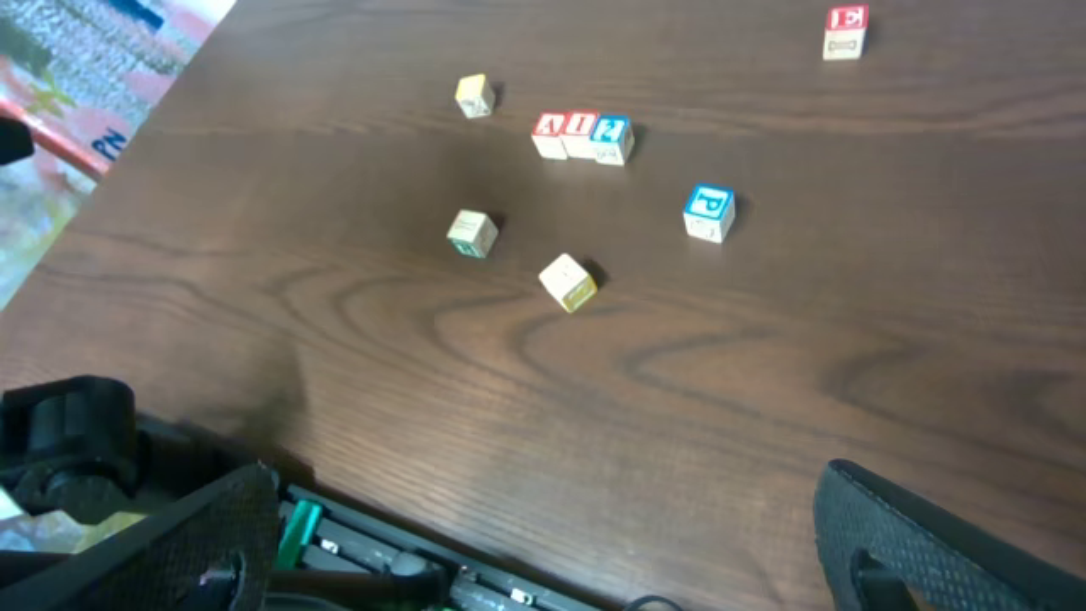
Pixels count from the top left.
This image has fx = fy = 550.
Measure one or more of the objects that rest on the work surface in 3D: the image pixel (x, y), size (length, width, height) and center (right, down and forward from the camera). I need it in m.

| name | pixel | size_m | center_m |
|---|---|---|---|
| small letter cube | [710, 211] | [0.033, 0.032, 0.030] | [0.132, -0.069, 0.432] |
| small letter cube | [564, 279] | [0.033, 0.032, 0.030] | [0.022, -0.016, 0.448] |
| small letter cube | [611, 138] | [0.032, 0.031, 0.031] | [0.065, -0.148, 0.500] |
| small letter cube | [472, 233] | [0.033, 0.030, 0.030] | [-0.063, -0.062, 0.505] |
| small letter cube | [576, 134] | [0.034, 0.025, 0.031] | [0.038, -0.157, 0.516] |
| small letter cube | [547, 133] | [0.037, 0.027, 0.031] | [0.011, -0.159, 0.528] |

